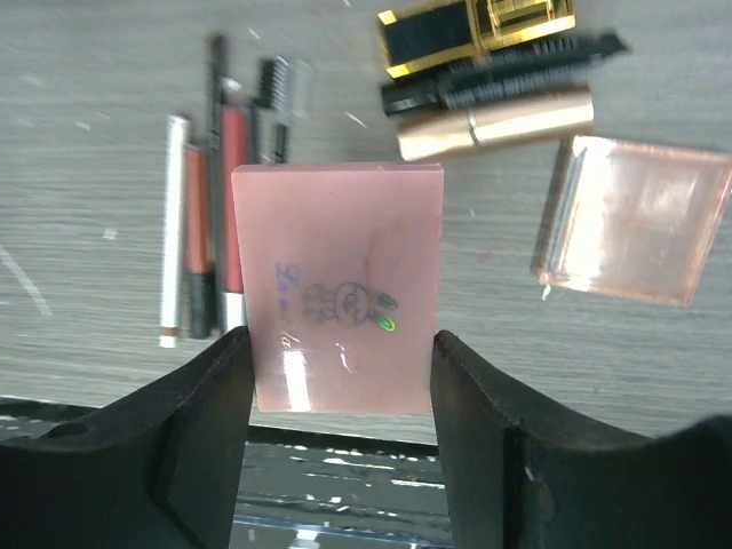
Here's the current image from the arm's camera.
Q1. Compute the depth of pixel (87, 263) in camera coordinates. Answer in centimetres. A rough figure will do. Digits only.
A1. 28

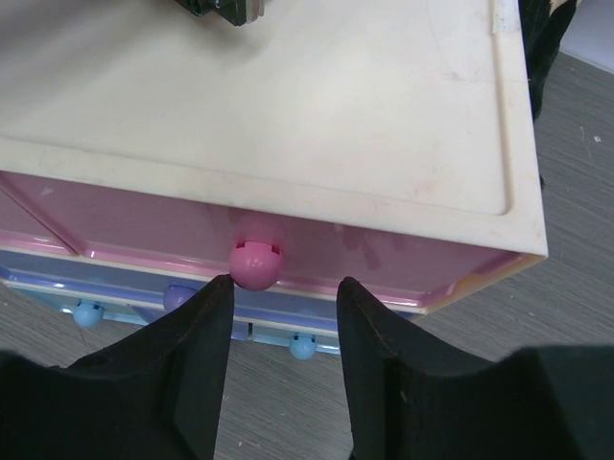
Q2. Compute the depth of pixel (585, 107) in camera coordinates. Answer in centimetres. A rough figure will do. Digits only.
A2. 46

